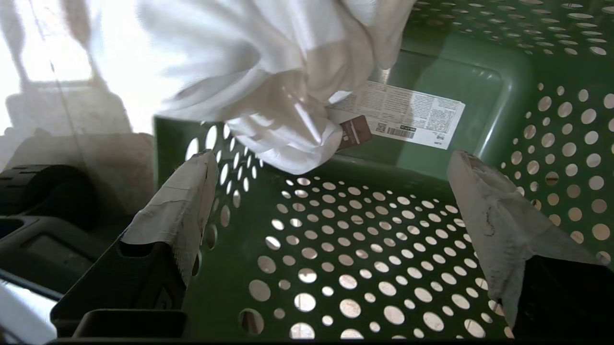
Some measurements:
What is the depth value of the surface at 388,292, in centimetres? Somewhere near 29.3 cm.
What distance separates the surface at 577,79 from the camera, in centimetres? 31.0 cm or so.
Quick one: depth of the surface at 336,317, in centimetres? Maybe 26.1 cm.
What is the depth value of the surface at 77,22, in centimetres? About 39.4 cm from the camera.
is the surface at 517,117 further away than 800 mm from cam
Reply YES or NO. NO.
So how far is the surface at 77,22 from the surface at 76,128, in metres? approx 0.147 m
